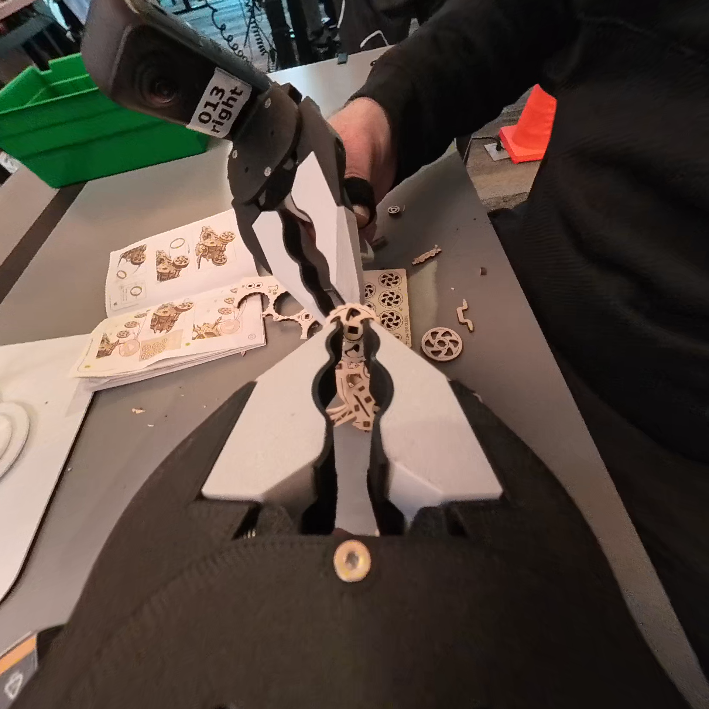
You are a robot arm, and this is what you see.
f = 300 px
how far away is the surface at column 120, row 532 from the camera in this shot
Options: 5.7 cm | 17.8 cm | 10.1 cm
Answer:
5.7 cm
Give an estimate of the distance between the surface at column 202, row 154 and the surface at column 676, row 415.
Options: 63.4 cm | 38.4 cm | 23.2 cm | 104.9 cm
Answer:
63.4 cm
Nearer to camera: the surface at column 90, row 119, or the surface at column 676, row 415?
Options: the surface at column 676, row 415 | the surface at column 90, row 119
Answer:
the surface at column 676, row 415
Say which is nearer to the lens: the surface at column 139, row 247 or the surface at column 432, row 73.
Options: the surface at column 432, row 73 | the surface at column 139, row 247
Answer:
the surface at column 432, row 73
Along the viewing direction, how far away is the surface at column 467, row 68?
Options: 45.0 cm | 80.9 cm | 25.0 cm
Answer:
25.0 cm
From the camera, how far is the surface at column 202, row 154?
Options: 30.8 cm | 47.3 cm
Answer:
47.3 cm
What is the direct line distance between the surface at column 432, row 73 and the surface at column 139, row 247?
Options: 72.3 cm | 15.7 cm | 33.6 cm
Answer:
33.6 cm
